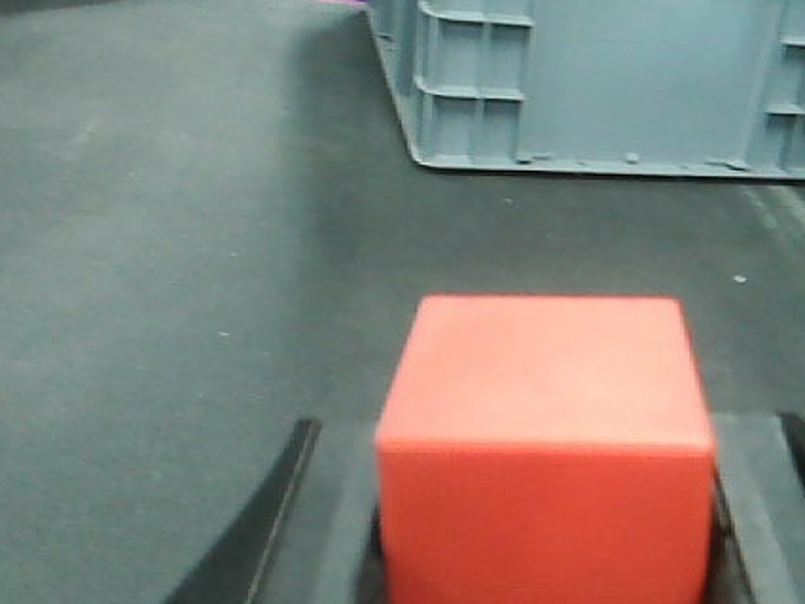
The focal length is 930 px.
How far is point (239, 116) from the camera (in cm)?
86.1
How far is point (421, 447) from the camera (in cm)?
8.7
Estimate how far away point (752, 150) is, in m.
0.82
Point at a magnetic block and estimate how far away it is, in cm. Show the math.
Location: (546, 504)
Endpoints: (379, 498), (715, 498)
Size in the image = 715 - 379 = 336 px
Real size ≈ 3.2 cm
Depth = focal length × real size / size in the image = 930 × 3.2 / 336 = 8.9 cm
